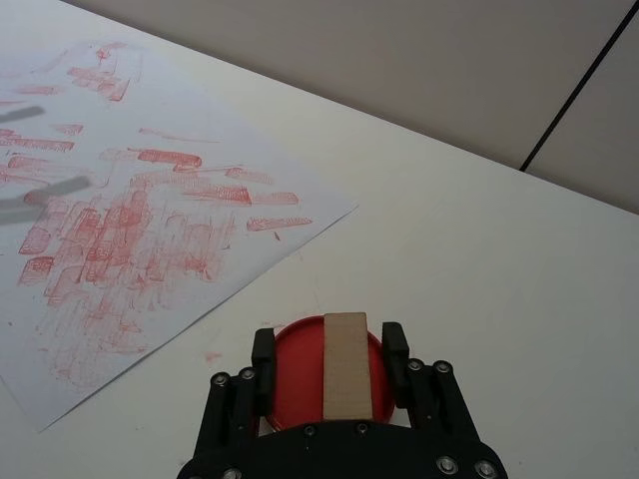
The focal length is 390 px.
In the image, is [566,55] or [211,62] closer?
[566,55]

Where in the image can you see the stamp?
(346,365)

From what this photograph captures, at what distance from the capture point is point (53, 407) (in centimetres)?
16.3

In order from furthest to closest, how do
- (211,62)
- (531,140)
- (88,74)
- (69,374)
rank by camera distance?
(211,62), (531,140), (88,74), (69,374)

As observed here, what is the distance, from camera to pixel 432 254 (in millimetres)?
261

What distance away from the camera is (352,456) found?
10.0 cm

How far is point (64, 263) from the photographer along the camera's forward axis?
0.680 feet

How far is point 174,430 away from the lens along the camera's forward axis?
16.6 centimetres

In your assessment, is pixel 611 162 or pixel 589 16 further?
pixel 611 162

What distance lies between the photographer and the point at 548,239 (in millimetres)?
293

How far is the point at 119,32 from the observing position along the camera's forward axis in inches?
14.77

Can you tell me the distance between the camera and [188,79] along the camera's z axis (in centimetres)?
34.3

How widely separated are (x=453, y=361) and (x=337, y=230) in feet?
0.348

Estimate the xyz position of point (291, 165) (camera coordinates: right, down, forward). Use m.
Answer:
(-0.023, -0.056, 0.293)

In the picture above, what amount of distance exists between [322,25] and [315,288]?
0.242 m

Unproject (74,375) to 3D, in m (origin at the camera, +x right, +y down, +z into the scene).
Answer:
(-0.110, 0.060, 0.173)

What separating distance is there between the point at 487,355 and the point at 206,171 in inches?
8.39

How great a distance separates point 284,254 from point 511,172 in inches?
8.98
